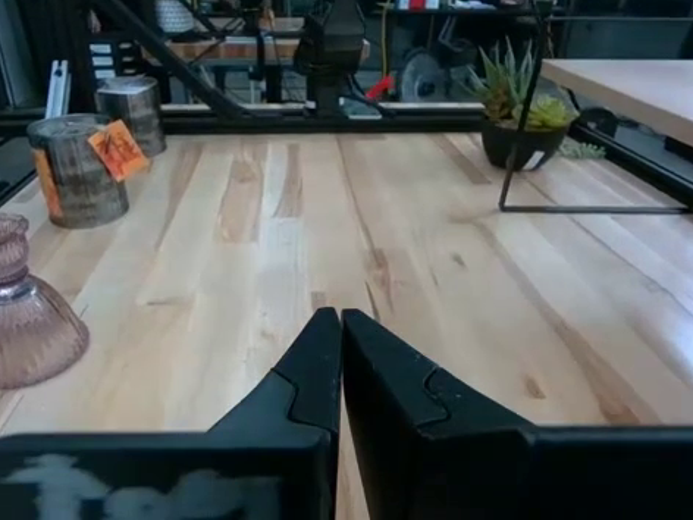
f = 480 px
**Can I get the width of the orange tag at [118, 150]? Tell me briefly.**
The real width of the orange tag at [118, 150] is roughly 1.4 in.

**What's the depth of the orange tag at [118, 150] in this frame? Tell me briefly.**
The orange tag at [118, 150] appears at a camera distance of 17.5 in.

